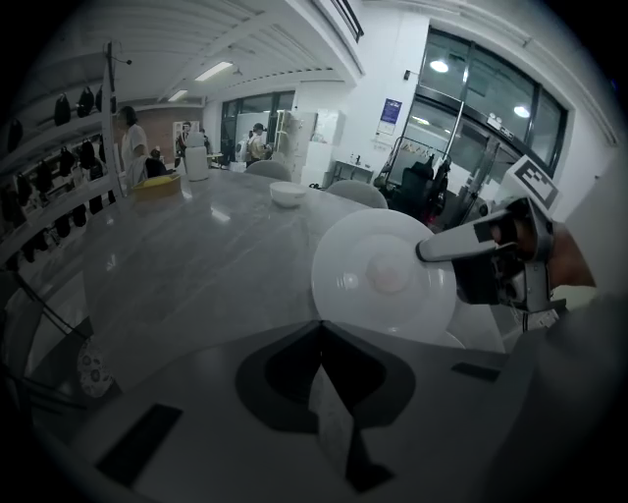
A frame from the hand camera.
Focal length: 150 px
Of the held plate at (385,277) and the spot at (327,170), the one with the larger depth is the spot at (327,170).
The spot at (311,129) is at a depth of 7.8 feet.
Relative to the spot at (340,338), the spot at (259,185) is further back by 1.4 feet.
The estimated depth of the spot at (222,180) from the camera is 1.6 feet.
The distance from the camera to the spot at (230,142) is 11.2 feet.
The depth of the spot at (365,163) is 8.6 feet.
